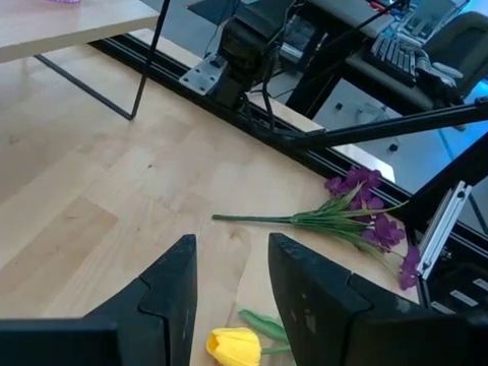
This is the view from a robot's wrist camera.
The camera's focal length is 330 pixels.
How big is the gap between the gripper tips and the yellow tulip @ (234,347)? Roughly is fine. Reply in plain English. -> The distance separating the yellow tulip @ (234,347) from the fingertips is 0.19m.
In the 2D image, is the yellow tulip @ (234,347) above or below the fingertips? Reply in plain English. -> The yellow tulip @ (234,347) appears below the fingertips in the 2D image.
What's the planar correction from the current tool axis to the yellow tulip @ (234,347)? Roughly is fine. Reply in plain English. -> In the gripper frame, pointing the fingers straight at the yellow tulip @ (234,347) calls for a shift of 0.02m to the right and 0.16m down.
